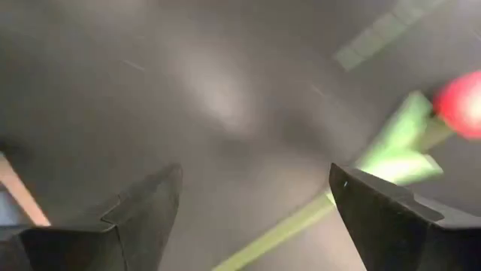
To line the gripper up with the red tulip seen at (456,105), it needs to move 15.4 centimeters to the right.
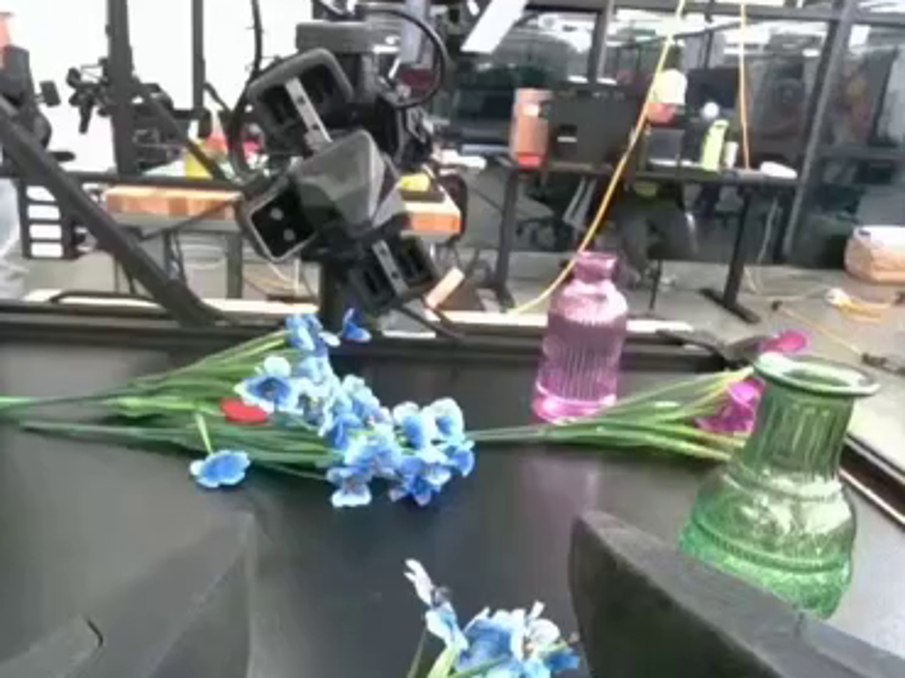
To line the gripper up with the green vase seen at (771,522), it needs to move 16.7 centimeters to the right.
